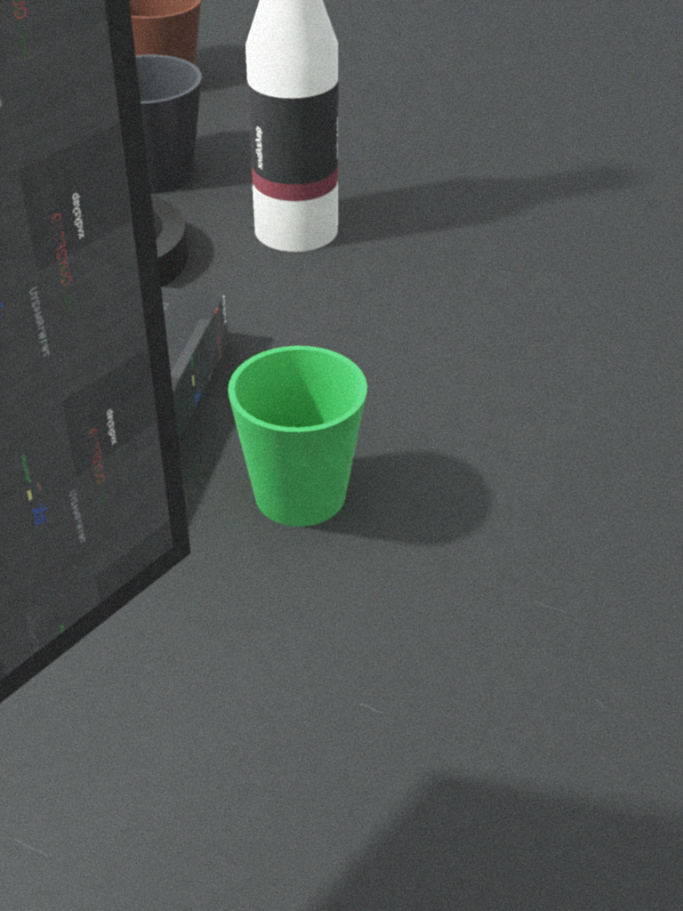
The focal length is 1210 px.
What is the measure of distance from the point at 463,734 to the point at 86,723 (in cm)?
17.2

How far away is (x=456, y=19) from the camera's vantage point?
3.868 feet

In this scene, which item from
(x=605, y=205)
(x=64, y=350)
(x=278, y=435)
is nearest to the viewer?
(x=64, y=350)

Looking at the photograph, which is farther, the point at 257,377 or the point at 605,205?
the point at 605,205

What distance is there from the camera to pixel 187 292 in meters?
0.76

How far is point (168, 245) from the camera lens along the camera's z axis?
32.33 inches

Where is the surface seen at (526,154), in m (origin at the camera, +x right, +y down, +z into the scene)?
(0.148, -0.241, 0.971)

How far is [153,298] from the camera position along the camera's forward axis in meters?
0.39

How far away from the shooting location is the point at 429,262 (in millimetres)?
850

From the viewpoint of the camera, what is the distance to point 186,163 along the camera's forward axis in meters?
0.92

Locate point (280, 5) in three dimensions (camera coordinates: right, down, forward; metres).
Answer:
(-0.038, -0.280, 0.758)

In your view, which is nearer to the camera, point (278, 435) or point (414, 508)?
point (278, 435)

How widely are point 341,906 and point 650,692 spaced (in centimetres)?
18.0

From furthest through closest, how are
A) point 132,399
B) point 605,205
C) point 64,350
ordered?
1. point 605,205
2. point 132,399
3. point 64,350

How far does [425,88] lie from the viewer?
3.484 ft

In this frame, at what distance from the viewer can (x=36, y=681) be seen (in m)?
0.57

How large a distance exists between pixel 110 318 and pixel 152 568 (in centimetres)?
11.6

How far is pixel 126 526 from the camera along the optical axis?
1.413 ft

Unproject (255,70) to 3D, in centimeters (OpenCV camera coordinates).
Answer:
(-5.5, -24.8, 78.4)

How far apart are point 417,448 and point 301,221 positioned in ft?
0.74

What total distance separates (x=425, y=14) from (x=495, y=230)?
1.332 feet

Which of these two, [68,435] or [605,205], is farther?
[605,205]

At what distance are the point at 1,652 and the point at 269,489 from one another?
0.812 ft
